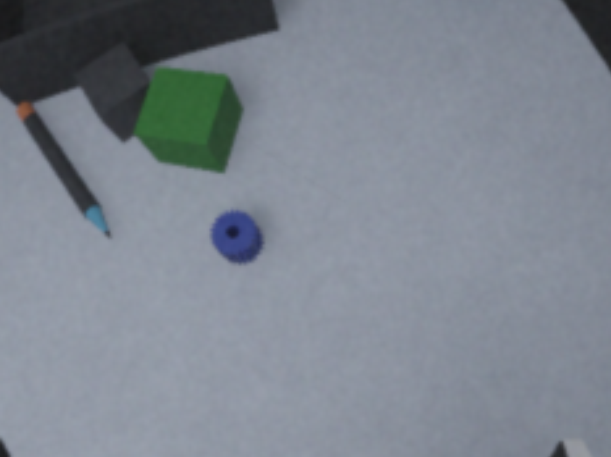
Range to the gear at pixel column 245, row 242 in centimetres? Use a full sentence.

The gear at pixel column 245, row 242 lies at roughly 28.4 centimetres from the camera.

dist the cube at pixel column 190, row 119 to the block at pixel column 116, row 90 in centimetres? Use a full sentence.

The segment joining the cube at pixel column 190, row 119 and the block at pixel column 116, row 90 has a length of 4.7 centimetres.

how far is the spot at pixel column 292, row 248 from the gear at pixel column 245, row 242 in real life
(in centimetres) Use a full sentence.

Going straight from the gear at pixel column 245, row 242 to the spot at pixel column 292, row 248 covers 2.8 centimetres.

